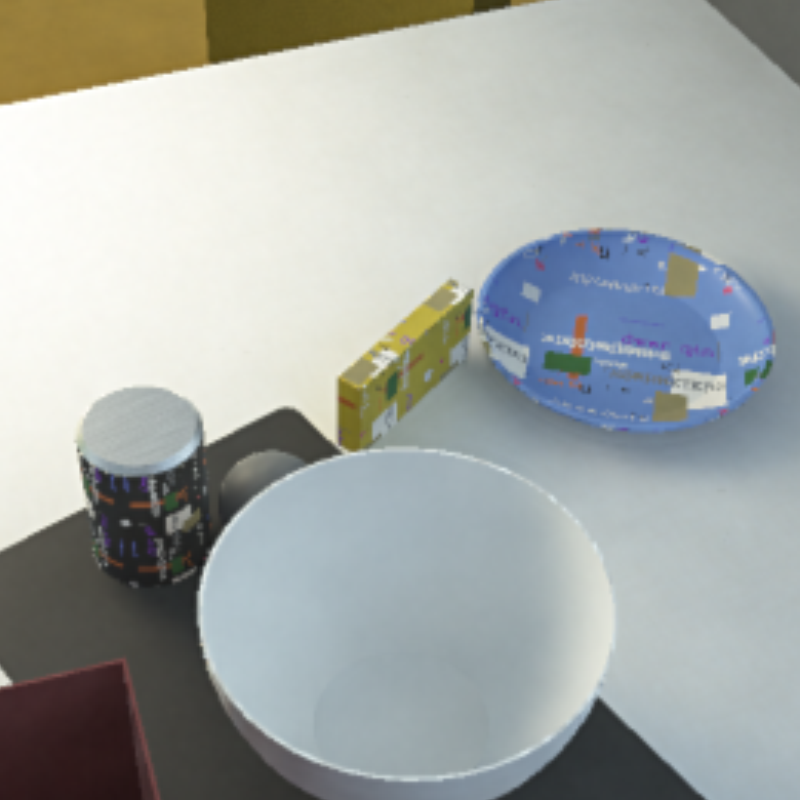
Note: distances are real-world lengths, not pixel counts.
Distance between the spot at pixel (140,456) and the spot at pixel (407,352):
22 centimeters
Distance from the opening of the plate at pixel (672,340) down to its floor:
2 centimeters
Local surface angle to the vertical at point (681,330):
90 degrees
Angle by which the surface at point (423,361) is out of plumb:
1 degree
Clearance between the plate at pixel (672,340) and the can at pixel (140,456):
23 centimeters
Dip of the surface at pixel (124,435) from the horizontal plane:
0 degrees
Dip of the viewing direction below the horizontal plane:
44 degrees
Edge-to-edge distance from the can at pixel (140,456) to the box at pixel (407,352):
11 centimeters
